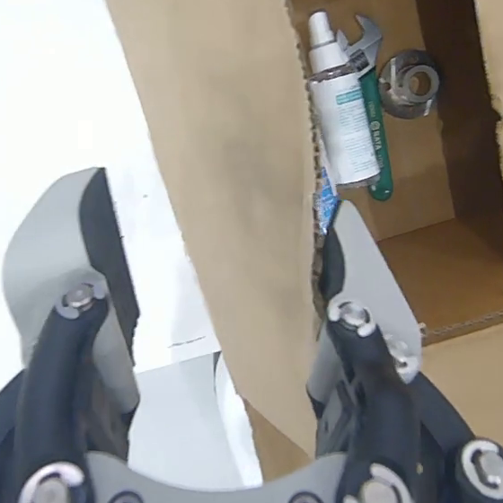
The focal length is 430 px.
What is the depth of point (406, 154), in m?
0.37
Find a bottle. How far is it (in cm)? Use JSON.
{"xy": [333, 83], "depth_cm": 32.3}
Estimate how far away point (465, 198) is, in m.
0.37
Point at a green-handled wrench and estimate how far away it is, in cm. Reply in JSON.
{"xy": [362, 53], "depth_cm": 33.6}
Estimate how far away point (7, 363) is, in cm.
38.1
